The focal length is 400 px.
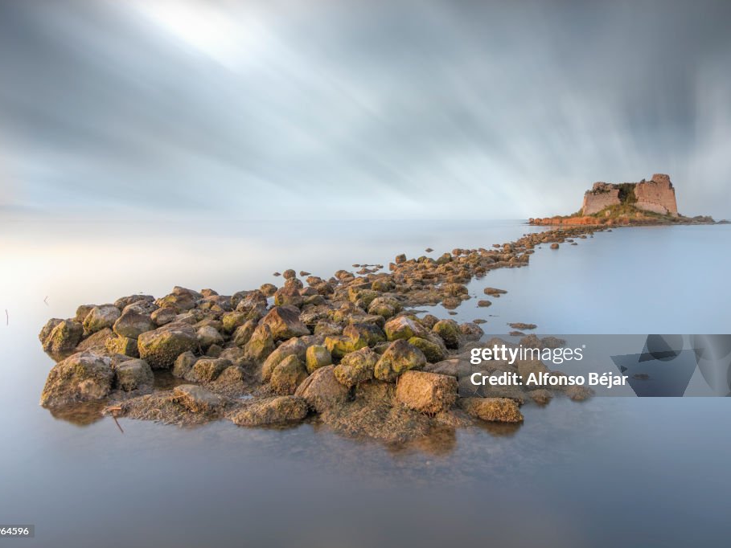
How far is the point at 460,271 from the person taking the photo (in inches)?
955

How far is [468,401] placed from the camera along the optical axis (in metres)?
7.78

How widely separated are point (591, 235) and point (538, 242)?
2345 cm

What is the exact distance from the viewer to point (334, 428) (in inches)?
288

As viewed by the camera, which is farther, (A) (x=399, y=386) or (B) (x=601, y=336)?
(B) (x=601, y=336)

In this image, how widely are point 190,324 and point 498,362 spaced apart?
899cm

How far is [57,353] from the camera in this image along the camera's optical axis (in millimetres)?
12423

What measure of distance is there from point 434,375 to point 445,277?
15.8 meters

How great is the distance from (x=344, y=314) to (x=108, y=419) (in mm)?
6546

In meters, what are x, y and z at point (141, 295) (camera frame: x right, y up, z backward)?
(-9.13, -0.88, -16.45)

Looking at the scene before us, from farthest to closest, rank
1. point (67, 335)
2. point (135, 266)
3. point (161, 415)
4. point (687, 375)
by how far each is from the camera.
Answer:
point (135, 266)
point (67, 335)
point (687, 375)
point (161, 415)

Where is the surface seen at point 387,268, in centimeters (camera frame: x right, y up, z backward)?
(170, 37, -3015)

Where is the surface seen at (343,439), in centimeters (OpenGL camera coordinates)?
(-37, -293, -699)

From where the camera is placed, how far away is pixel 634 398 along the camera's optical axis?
27.0 ft

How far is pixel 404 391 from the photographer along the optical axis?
798cm

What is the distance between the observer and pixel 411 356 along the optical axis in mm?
8439

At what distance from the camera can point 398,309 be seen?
13.6 m

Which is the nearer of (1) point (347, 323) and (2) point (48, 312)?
(1) point (347, 323)

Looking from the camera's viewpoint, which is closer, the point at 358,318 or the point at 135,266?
the point at 358,318

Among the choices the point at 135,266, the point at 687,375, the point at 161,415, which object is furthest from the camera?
the point at 135,266

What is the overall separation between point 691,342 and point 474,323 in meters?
6.77

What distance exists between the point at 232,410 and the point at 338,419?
224 centimetres

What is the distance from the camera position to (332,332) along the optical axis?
10760 millimetres
